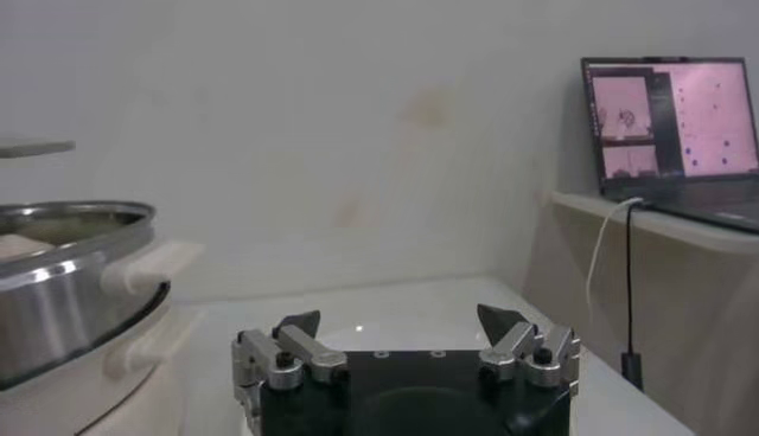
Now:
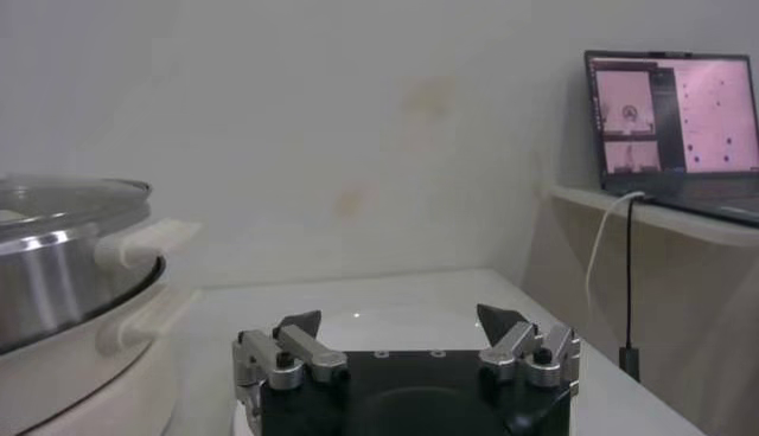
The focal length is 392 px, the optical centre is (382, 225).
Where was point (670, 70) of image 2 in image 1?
[666, 75]
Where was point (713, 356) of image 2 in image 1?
[716, 357]
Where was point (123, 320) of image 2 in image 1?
[131, 344]
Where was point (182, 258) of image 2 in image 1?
[185, 272]
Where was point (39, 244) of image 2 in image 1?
[47, 275]
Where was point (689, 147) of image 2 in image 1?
[687, 151]
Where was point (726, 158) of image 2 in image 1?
[724, 160]
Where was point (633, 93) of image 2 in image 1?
[630, 98]
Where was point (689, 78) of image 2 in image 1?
[685, 82]
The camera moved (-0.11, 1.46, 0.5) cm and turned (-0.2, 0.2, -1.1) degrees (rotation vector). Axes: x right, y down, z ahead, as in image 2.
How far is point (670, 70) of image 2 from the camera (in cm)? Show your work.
Same point in image 1: (666, 75)
Lens distortion: small
Without the rotation = (666, 75) rotated by (0.2, -0.2, 1.1) degrees = (667, 79)
Parallax in y = 79 - 70 = 9 px, too small to triangulate
Estimated depth ≈ 72.6 cm
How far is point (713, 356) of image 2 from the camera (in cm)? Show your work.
Same point in image 1: (716, 357)
Lens distortion: small
Without the rotation = (716, 357) rotated by (0.2, -0.2, 1.1) degrees = (711, 361)
Parallax in y = 361 - 356 = 5 px, too small to triangulate
Estimated depth ≈ 91.2 cm
